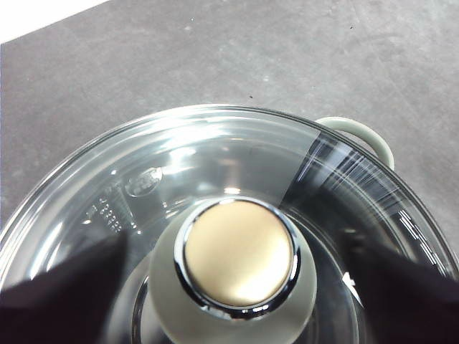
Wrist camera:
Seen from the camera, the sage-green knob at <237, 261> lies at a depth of 11.7 centimeters.
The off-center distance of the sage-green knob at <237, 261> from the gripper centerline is 0.1 centimeters right.
